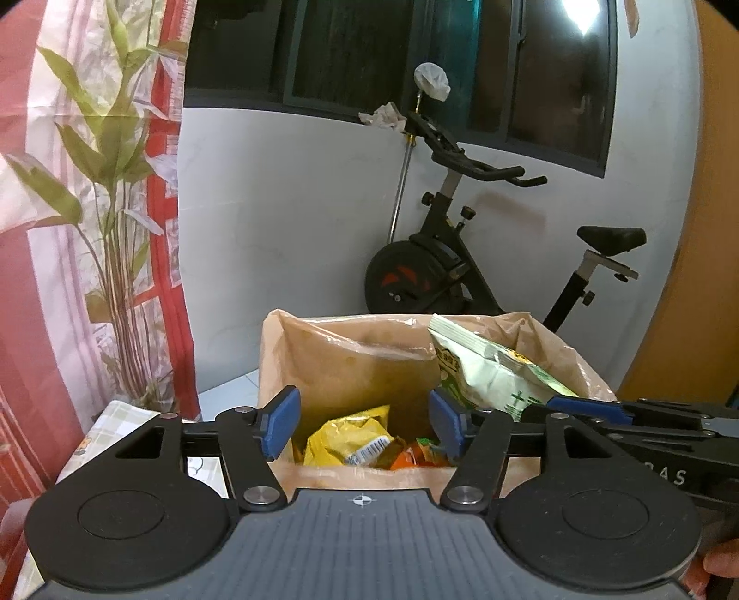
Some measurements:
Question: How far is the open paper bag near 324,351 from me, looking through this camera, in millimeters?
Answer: 335 millimeters

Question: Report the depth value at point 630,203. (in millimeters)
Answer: 931 millimeters

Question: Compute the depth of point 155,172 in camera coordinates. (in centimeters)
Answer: 50.4 centimeters

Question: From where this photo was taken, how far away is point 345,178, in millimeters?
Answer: 1313 millimeters

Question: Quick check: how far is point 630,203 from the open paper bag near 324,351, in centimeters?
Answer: 125.1 centimeters

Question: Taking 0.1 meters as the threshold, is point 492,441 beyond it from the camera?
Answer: no

